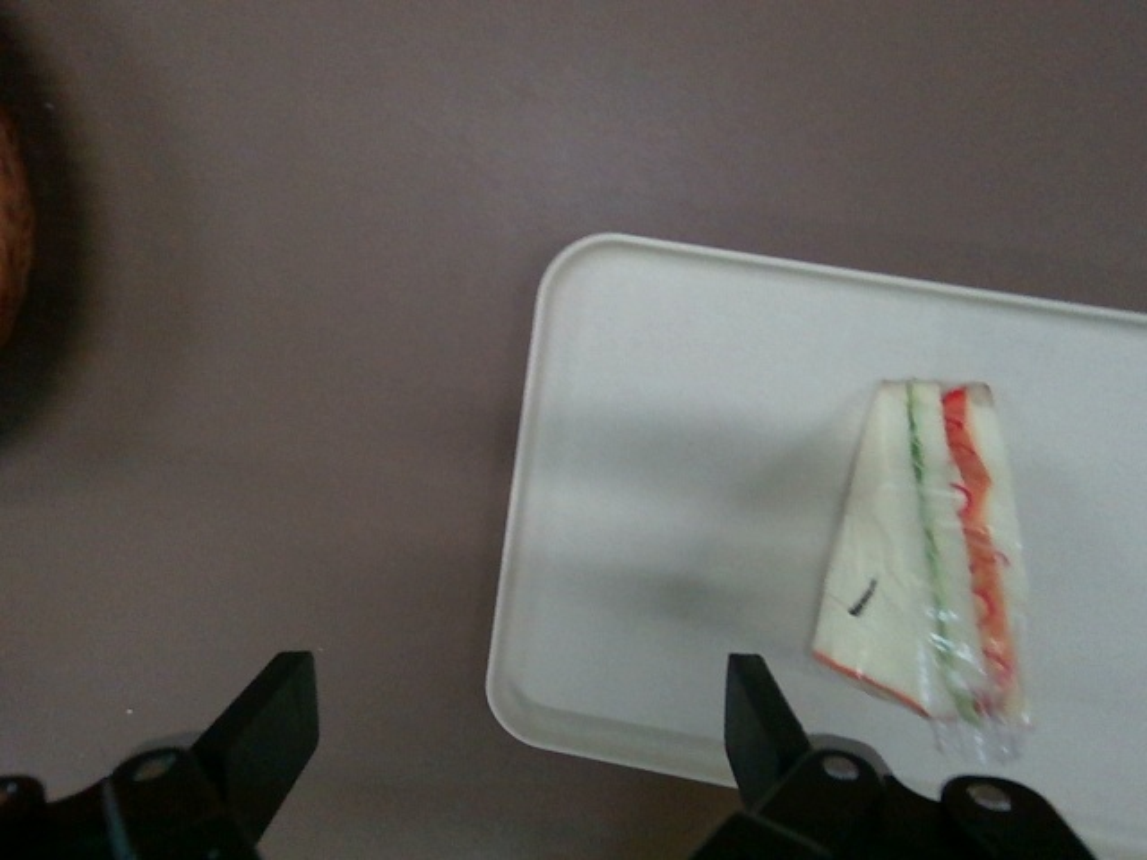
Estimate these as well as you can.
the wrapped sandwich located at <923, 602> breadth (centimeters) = 8
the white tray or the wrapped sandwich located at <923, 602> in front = wrapped sandwich
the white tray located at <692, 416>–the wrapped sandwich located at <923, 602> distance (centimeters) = 13
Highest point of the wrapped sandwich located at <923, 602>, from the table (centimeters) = 7
